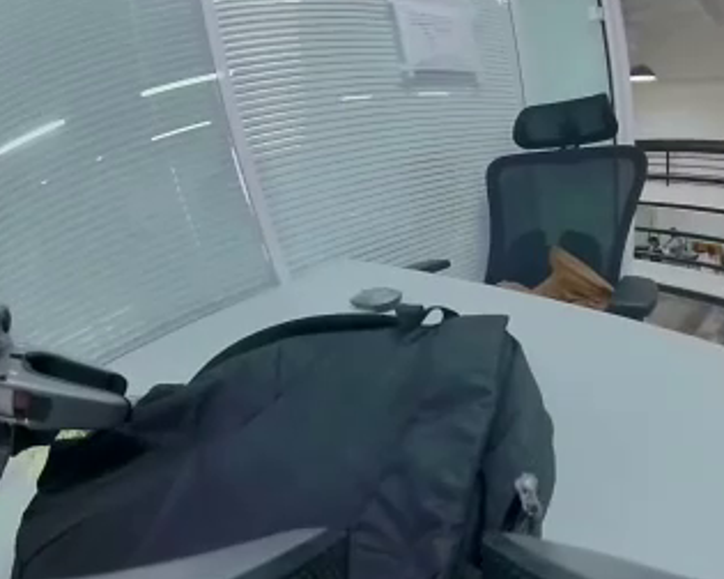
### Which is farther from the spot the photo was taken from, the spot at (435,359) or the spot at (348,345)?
The spot at (348,345) is deeper.

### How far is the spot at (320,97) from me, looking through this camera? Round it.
It's roughly 0.92 metres from the lens.

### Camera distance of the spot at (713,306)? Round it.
Looks like 1.53 metres.

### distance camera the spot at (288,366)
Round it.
Close to 0.35 metres.

